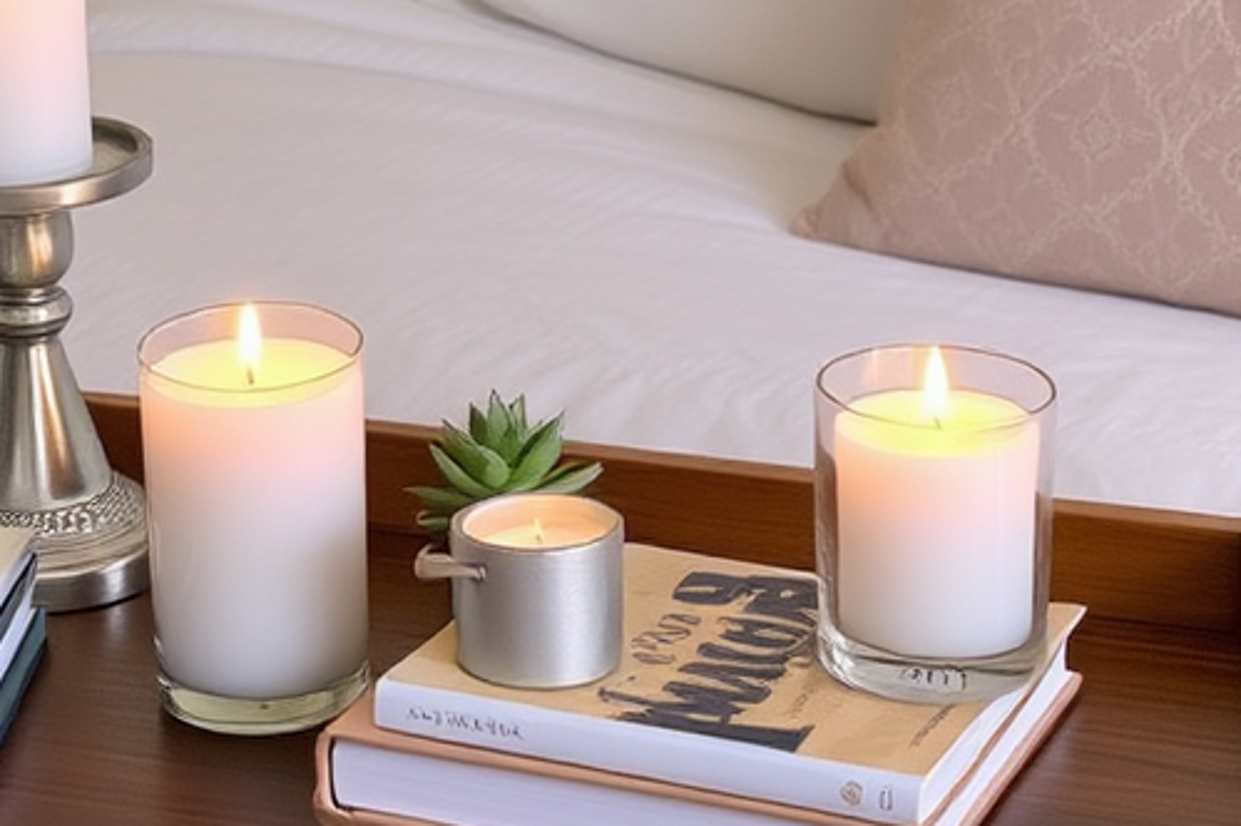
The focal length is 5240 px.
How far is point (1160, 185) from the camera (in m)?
2.011
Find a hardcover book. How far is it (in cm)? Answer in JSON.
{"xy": [655, 819], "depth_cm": 153.5}
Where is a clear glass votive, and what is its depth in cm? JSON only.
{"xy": [257, 516], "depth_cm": 161.9}
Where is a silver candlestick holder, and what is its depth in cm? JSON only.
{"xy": [36, 374], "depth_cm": 177.0}
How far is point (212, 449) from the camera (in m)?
1.614
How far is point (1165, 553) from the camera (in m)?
1.719
